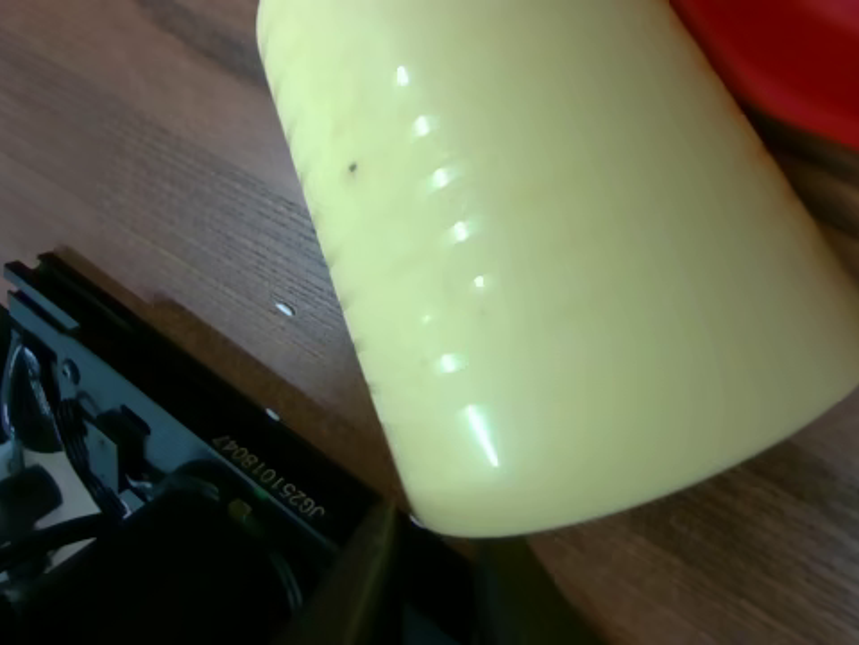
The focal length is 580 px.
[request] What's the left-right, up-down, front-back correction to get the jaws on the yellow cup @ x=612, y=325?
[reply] The yellow cup @ x=612, y=325 is 0.023 metres right, 0.039 metres up and 0.004 metres back.
